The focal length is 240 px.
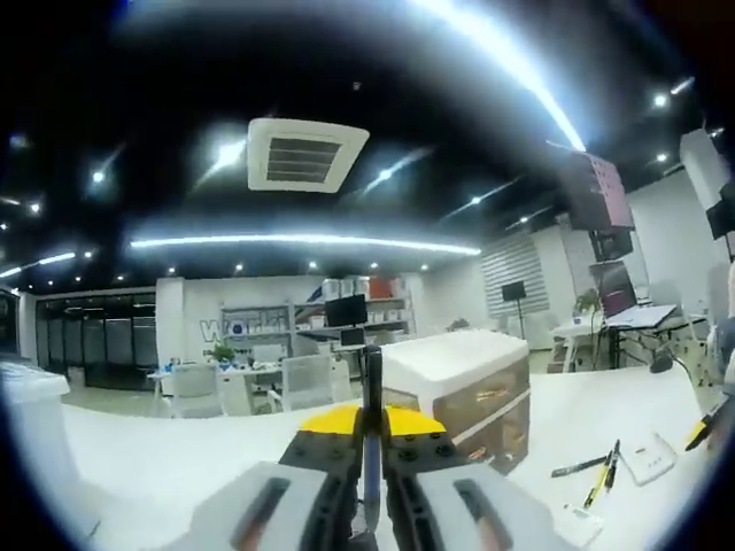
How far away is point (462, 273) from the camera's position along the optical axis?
5604 millimetres

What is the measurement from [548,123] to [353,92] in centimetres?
210.8

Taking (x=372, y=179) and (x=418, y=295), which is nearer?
(x=372, y=179)

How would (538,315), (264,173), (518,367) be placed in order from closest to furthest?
(518,367), (264,173), (538,315)

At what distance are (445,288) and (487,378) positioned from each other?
592.6cm

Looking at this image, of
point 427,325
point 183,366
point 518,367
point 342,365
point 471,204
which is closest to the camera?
point 518,367

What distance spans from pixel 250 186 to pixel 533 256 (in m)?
5.129

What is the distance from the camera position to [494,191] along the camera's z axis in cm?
312.1

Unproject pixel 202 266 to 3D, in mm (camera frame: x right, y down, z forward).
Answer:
(-3490, -492, 4077)

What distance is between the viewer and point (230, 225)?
3002 millimetres

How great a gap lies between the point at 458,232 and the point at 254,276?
4467mm

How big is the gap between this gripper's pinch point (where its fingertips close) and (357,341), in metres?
3.027

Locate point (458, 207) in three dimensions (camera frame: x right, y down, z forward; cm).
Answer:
(138.3, -134.4, 356.4)

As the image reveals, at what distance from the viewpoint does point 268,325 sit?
15.093ft

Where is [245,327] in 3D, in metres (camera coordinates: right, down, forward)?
(-2.593, 0.750, 4.413)

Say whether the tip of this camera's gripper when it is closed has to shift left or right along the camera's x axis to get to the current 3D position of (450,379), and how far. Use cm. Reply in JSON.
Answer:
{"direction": "right", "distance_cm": 8.9}

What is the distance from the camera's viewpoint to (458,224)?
4.171 meters

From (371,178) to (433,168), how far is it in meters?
0.767

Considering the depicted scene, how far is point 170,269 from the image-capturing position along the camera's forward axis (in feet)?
12.233

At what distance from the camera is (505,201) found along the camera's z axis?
3.444 meters

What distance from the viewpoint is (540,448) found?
30.5 cm

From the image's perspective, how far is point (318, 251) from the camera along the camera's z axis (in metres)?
4.628

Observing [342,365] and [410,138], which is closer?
[410,138]

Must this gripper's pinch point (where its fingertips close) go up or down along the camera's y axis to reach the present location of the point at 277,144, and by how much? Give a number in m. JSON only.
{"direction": "up", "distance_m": 1.172}

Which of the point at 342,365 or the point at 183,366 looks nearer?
the point at 183,366

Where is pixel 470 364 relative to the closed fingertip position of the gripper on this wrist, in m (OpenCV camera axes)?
(0.121, 0.039, 0.145)

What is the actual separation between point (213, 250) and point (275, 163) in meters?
2.847
